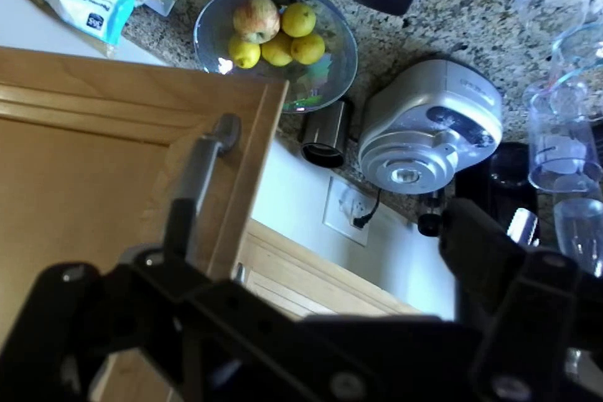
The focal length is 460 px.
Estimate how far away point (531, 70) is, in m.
0.80
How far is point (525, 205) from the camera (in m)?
1.01
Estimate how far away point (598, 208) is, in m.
0.98
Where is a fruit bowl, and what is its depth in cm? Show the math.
Pixel: (320, 80)
Edges: (208, 3), (353, 79)
Apparent span = √((353 − 208)² + (79 − 3)²) = 164 px
Actual span ≈ 29.3 cm
Depth = focal length × actual span ÷ apparent span = 460 × 29.3 ÷ 164 = 82.2 cm
